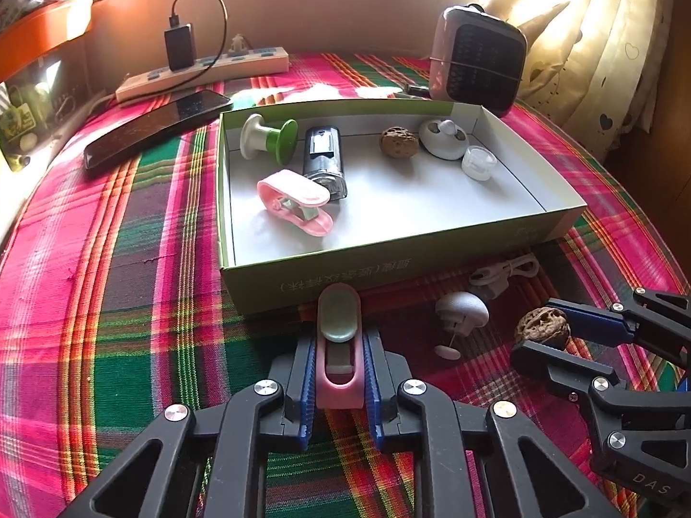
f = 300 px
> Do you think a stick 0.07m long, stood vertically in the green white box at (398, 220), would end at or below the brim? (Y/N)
N
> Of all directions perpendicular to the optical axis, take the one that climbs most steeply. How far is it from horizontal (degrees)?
38
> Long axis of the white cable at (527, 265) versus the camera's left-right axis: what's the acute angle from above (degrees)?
14
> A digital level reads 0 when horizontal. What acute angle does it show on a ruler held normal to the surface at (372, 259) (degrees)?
2
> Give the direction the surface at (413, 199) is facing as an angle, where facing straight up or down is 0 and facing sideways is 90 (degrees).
1
